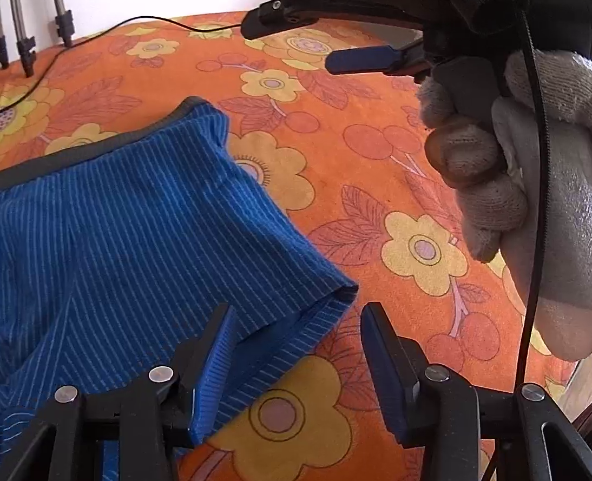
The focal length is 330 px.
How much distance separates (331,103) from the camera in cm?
31.3

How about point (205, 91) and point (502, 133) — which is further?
point (205, 91)

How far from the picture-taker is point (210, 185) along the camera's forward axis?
0.205 meters

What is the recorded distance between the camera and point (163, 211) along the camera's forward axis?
0.192 metres

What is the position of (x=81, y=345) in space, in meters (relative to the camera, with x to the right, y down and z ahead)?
(-0.106, 0.053, 0.134)

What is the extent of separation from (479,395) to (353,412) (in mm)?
97

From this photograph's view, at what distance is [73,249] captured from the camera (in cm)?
16.2

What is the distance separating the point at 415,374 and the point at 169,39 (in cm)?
45.6

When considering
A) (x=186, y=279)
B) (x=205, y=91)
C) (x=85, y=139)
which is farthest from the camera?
(x=205, y=91)

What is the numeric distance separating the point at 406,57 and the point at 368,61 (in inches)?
1.10

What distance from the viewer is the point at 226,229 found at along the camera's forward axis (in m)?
0.189

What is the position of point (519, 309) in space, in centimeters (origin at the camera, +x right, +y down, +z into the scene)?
(16.7, 5.4, 20.5)

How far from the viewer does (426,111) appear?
0.125 m

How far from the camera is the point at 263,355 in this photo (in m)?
0.157

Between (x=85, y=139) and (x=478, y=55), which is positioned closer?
(x=478, y=55)

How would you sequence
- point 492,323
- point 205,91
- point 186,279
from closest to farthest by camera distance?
point 186,279 → point 492,323 → point 205,91

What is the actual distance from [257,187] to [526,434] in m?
0.194

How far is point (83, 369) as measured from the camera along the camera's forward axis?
5.05 inches

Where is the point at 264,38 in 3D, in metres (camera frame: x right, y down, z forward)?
(-0.044, -0.273, 0.390)

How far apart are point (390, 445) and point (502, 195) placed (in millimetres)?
131

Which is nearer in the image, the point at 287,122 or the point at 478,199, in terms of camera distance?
the point at 478,199

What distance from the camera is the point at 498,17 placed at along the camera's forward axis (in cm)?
7.2

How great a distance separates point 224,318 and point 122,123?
22.7 cm
